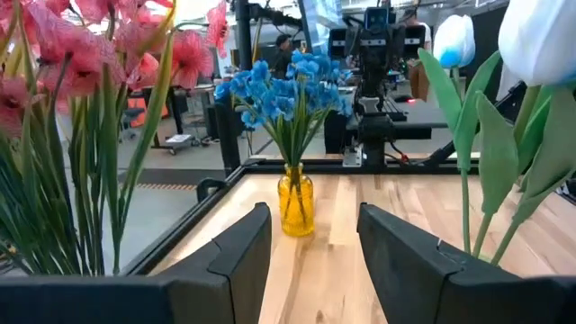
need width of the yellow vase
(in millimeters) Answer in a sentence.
To fit around the yellow vase, the fingers should spread 58 mm.
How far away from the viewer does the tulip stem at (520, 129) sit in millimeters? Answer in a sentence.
From the viewpoint of this photo, the tulip stem at (520, 129) is 150 mm away.
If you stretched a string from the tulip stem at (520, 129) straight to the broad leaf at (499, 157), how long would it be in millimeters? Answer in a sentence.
The distance separating the tulip stem at (520, 129) and the broad leaf at (499, 157) is roughly 21 mm.
